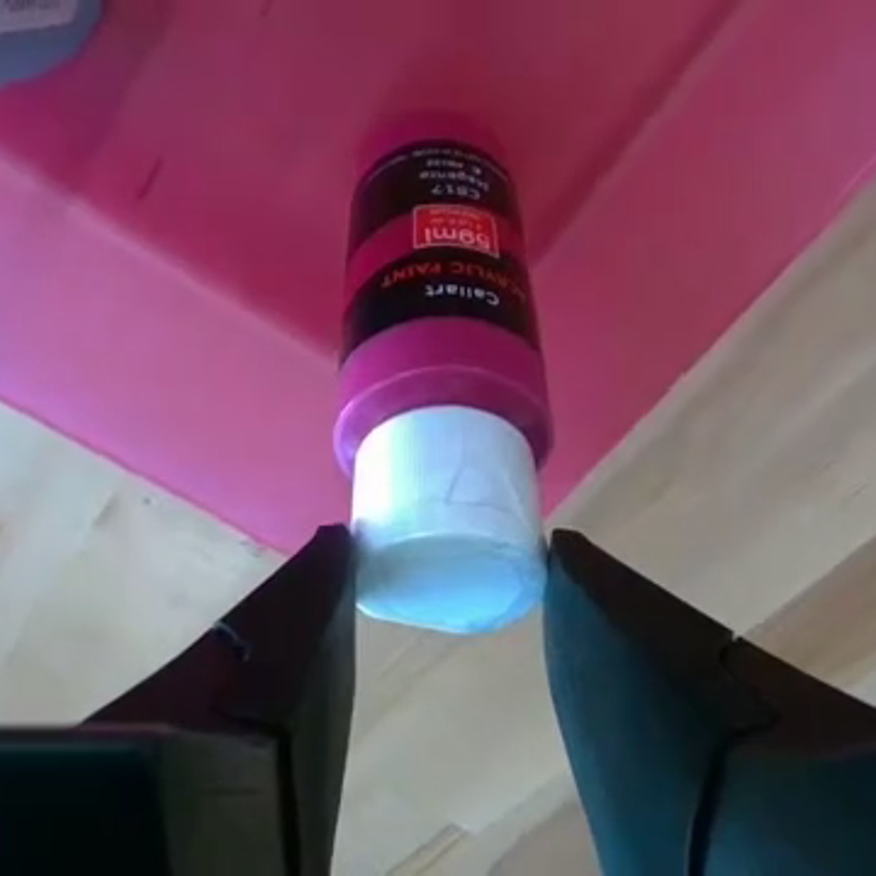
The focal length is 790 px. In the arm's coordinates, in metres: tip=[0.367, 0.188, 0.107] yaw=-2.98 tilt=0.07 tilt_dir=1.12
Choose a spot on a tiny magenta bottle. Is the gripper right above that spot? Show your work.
Tiny magenta bottle: pixel (436, 290)
Where the gripper would land: (450, 581)
Offset right in the image ≈ -0.002 m
Offset up in the image ≈ 0.035 m
Image right, in the arm's axes = (cos(yaw), sin(yaw)) = (cos(-2.98), sin(-2.98)) = (-0.987, -0.161)
Image up, in the arm's axes = (-sin(yaw), cos(yaw)) = (0.161, -0.987)
Move = offset right * image right + offset up * image up = -0.002 * (-0.987, -0.161) + 0.035 * (0.161, -0.987) = (0.008, -0.034) m
New position = tip + move = (0.367, 0.188) + (0.008, -0.034) = (0.375, 0.154) m
Length of the move = sqrt(0.008^2 + (-0.034)^2) = 0.035 m
Lined up (within 0.02 m)? 0.035 >= 0.02, so no
